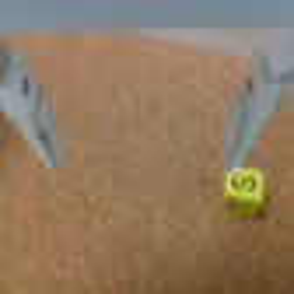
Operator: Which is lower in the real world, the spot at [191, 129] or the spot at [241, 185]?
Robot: The spot at [191, 129]
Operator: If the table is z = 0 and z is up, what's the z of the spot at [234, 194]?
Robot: About 1.3 in
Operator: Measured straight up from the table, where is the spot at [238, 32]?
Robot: About 1.0 in
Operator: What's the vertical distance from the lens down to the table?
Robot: About 13.3 in
